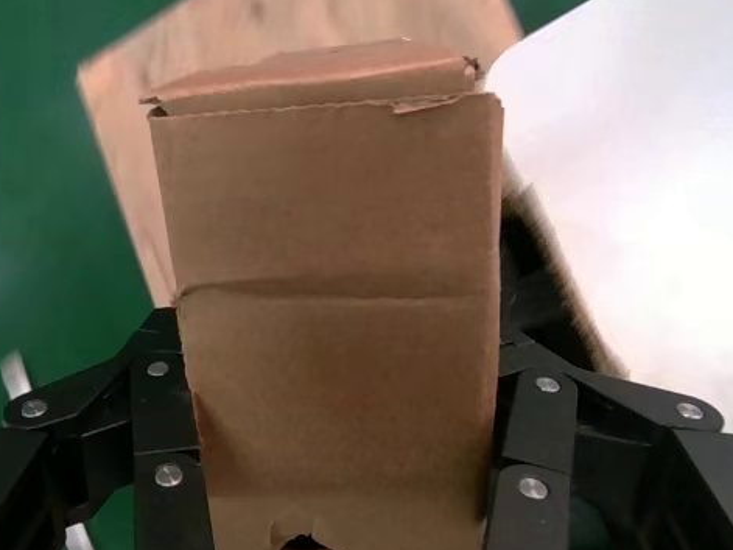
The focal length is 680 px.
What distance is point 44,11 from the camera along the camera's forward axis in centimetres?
54.8

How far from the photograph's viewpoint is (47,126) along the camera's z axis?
54.8 centimetres

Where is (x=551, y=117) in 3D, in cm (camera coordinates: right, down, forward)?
(14.0, -12.2, 55.0)

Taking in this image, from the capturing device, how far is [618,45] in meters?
0.534

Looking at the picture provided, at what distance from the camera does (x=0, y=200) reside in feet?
1.826

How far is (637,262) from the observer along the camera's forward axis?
545 millimetres

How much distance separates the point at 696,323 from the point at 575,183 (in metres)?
0.135

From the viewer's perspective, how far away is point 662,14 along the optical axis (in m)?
0.526

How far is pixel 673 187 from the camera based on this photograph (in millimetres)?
539

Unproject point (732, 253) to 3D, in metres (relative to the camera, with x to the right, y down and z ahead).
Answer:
(0.261, -0.016, 0.533)

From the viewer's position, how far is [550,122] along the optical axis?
0.551 m

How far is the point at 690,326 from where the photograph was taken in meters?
0.537

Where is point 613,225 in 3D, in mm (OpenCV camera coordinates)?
(184, -38, 547)
